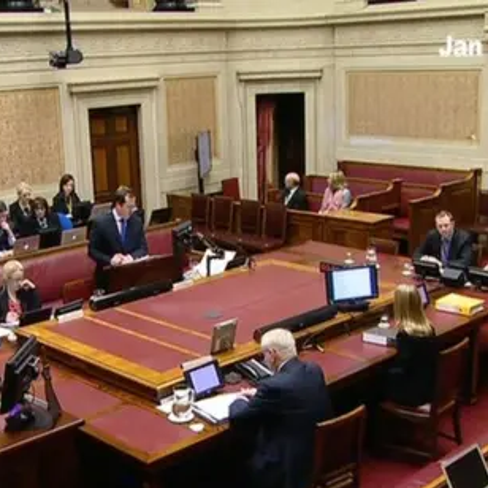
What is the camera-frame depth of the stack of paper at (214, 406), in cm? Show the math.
Opposite edges: (193, 410), (241, 395)
Physical span across the view ≈ 28.6 cm
Span in the image = √((241 - 193)² + (410 - 395)²) = 50 px
Focal length ≈ 870 px
Distance = focal length × physical span / span in the image = 870 × 28.6 / 50 = 497.6 cm
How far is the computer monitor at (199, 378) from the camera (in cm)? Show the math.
Opposite edges: (197, 358), (208, 396)
Physical span across the view ≈ 23.1 cm
Span in the image = √((208 - 197)² + (396 - 358)²) = 40 px
Distance = focal length × physical span / span in the image = 870 × 23.1 / 40 = 502.4 cm
